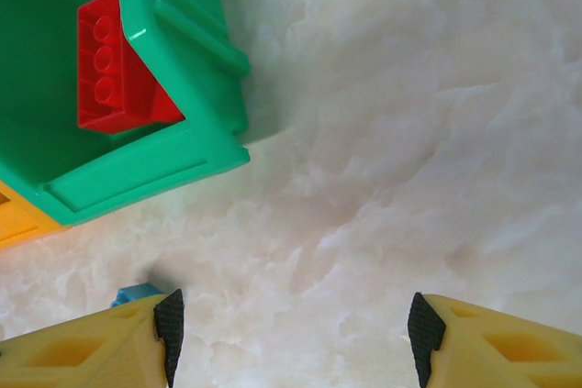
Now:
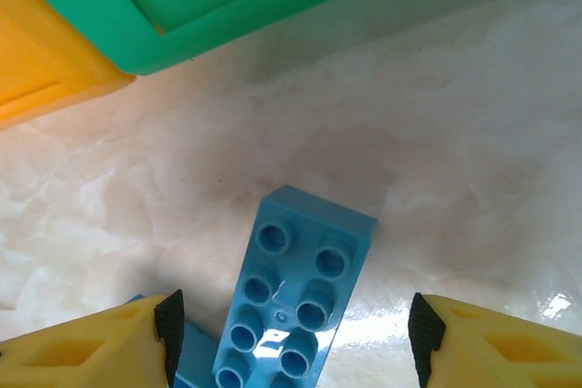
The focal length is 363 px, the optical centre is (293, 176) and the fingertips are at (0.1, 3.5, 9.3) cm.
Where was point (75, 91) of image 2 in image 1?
[47, 231]
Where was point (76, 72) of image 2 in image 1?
[44, 225]
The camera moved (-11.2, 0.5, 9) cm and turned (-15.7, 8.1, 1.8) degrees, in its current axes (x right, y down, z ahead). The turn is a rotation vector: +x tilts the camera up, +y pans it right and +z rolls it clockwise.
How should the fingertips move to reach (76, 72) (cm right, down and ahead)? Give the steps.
In image 1: (44, 225)
Lens distortion: small
Corrected for the turn = (44, 225) rotated by (15.7, -8.1, -1.8) degrees = (-39, 134)
Disparity in x = -39 − 76 = -115 px
Pixels from centre = -39 − 293 = -332 px
Depth = (focal length × move right − pixels from centre × move ahead) ÷ disparity = (363 × (-11.2) − (-332) × 9) ÷ (-115) = (-4065.6 − (-2988)) ÷ (-115) = -1077.6 ÷ (-115) = 9.4 cm
Right of the camera = (x − centre x) × depth ÷ focal length = (76 − 293) × 9.4 ÷ 363 = -5.6 cm
Down from the camera = (y − centre y) × depth ÷ focal length = (72 − 176) × 9.4 ÷ 363 = -2.7 cm
From the fingertips = (right, down, depth) − fingertips = (-5.6, -2.7, 9.4) − (0.1, 3.5, 9.3) = (-5.7, -6.2, 0.1) cm
Would closing now pinch that exact spot? no
